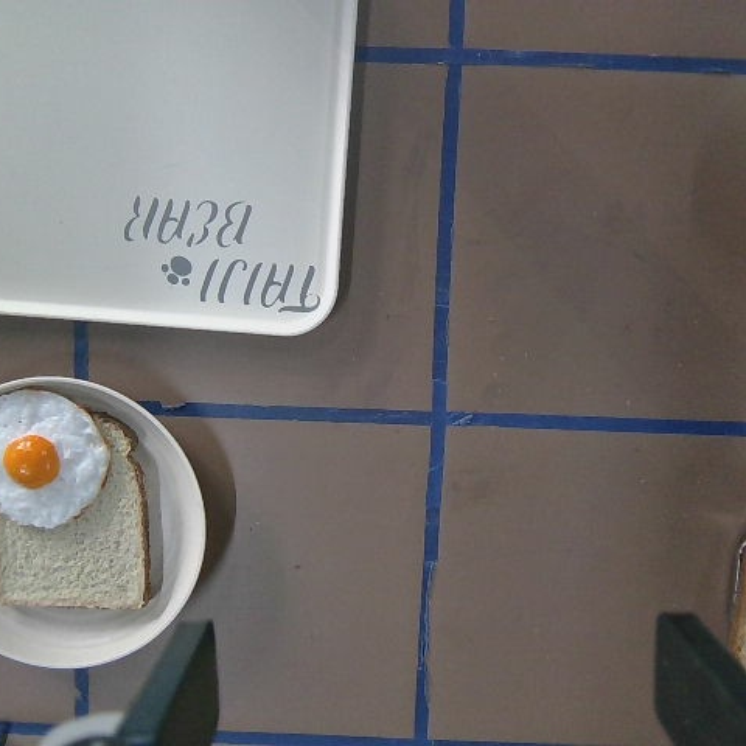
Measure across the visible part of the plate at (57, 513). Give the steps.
Actual size ~ 19.7 cm
Edges: (57, 378), (57, 667)
Apparent size = 667 - 378 = 289 px
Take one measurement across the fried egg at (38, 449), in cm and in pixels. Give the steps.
Actual size ~ 8.8 cm
Edges: (6, 514), (65, 398)
Apparent size = sqrt((65 - 6)**2 + (514 - 398)**2) = 130 px
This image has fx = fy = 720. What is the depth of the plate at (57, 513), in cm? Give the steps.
Depth = focal length * actual size / apparent size = 720 * 19.7 / 289 = 49.1 cm
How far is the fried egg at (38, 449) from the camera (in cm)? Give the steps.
Depth = focal length * actual size / apparent size = 720 * 8.8 / 130 = 48.7 cm
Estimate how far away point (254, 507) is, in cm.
50.0
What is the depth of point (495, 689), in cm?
51.2
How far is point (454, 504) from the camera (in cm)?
49.8
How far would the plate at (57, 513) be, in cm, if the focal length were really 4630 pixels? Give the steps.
Depth = focal length * actual size / apparent size = 4630 * 19.7 / 289 = 315.6 cm
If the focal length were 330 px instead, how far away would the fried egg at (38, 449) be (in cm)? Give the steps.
Depth = focal length * actual size / apparent size = 330 * 8.8 / 130 = 22.3 cm
